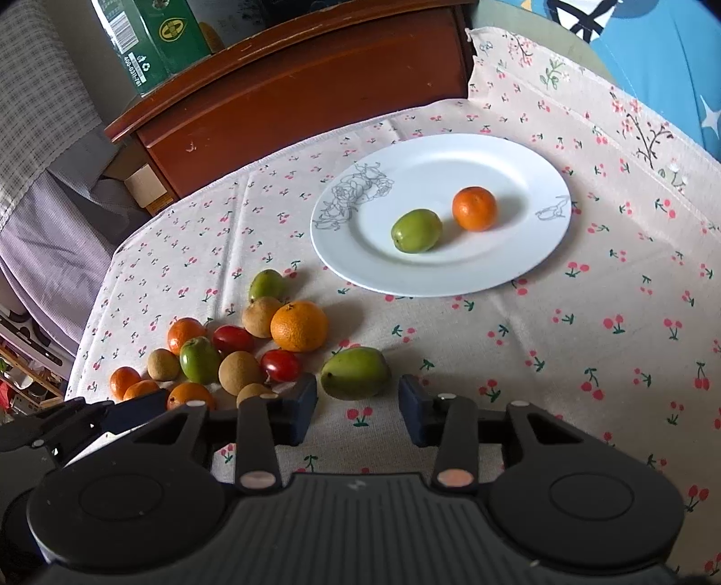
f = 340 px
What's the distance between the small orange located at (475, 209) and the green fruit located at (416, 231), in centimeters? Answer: Approximately 4.2 cm
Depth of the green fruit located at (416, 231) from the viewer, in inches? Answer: Approximately 8.1 in
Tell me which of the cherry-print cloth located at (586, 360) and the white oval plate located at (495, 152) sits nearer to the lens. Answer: The cherry-print cloth
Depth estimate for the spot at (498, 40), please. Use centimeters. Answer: Approximately 25.0 cm
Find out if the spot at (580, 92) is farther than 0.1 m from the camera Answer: Yes
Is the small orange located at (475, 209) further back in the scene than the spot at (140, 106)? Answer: No
